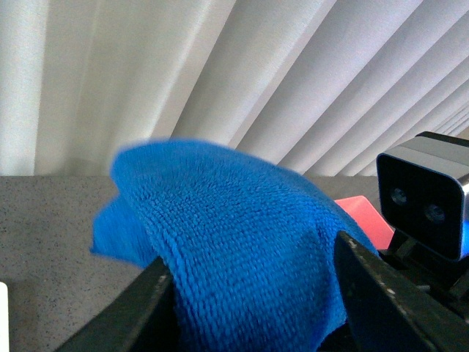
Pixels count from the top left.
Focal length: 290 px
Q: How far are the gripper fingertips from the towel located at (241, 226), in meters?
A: 0.014 meters
